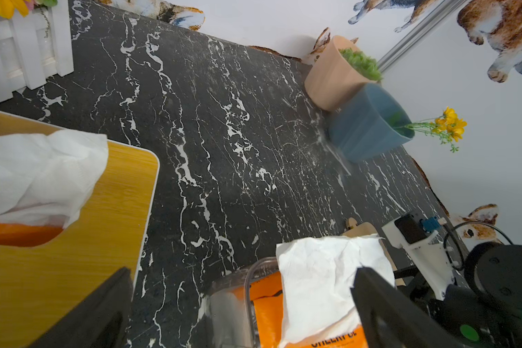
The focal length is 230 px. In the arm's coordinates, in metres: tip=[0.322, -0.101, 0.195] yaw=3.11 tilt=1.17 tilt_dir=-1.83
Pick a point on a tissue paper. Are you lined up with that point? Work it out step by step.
Tissue paper: pixel (319, 263)
Where the gripper would land if it went straight down: (155, 311)
Gap right in the picture ≈ 0.113 m
Gap up in the picture ≈ 0.031 m
Picture right, in the arm's axes = (cos(yaw), sin(yaw)) = (cos(3.11), sin(3.11)) = (-1.000, 0.032)
Picture up, in the arm's axes = (-sin(yaw), cos(yaw)) = (-0.032, -1.000)
Move = gap right * picture right + gap up * picture up = 0.113 * (-1.000, 0.032) + 0.031 * (-0.032, -1.000) = (-0.114, -0.027) m
New position = tip + move = (0.322, -0.101) + (-0.114, -0.027) = (0.208, -0.128) m
Distance to move = sqrt((-0.114)^2 + (-0.027)^2) = 0.117 m
Lined up (within 0.02 m)? 0.117 >= 0.02, so no
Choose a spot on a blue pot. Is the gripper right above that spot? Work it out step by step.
Blue pot: pixel (362, 133)
Where the gripper would land if it went straight down: (155, 311)
Gap right in the picture ≈ 0.314 m
Gap up in the picture ≈ 0.280 m
Picture right, in the arm's axes = (cos(yaw), sin(yaw)) = (cos(3.11), sin(3.11)) = (-1.000, 0.032)
Picture up, in the arm's axes = (-sin(yaw), cos(yaw)) = (-0.032, -1.000)
Move = gap right * picture right + gap up * picture up = 0.314 * (-1.000, 0.032) + 0.280 * (-0.032, -1.000) = (-0.323, -0.270) m
New position = tip + move = (0.322, -0.101) + (-0.323, -0.270) = (-0.001, -0.371) m
Distance to move = sqrt((-0.323)^2 + (-0.270)^2) = 0.421 m
Lined up (within 0.02 m)? 0.421 >= 0.02, so no
